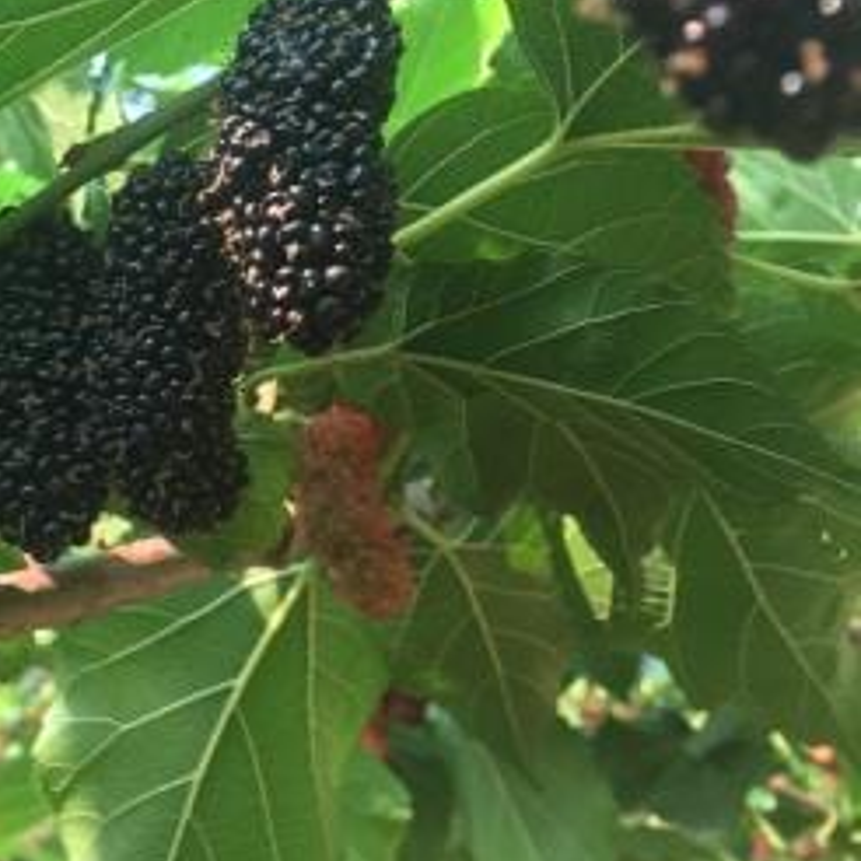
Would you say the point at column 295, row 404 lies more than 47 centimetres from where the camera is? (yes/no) No.
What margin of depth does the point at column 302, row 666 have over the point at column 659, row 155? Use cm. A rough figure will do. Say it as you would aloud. Five centimetres.
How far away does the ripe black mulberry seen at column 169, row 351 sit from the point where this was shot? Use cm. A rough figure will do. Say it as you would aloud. Twenty-eight centimetres.
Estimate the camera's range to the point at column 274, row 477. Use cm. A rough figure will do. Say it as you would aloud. Thirty-three centimetres.
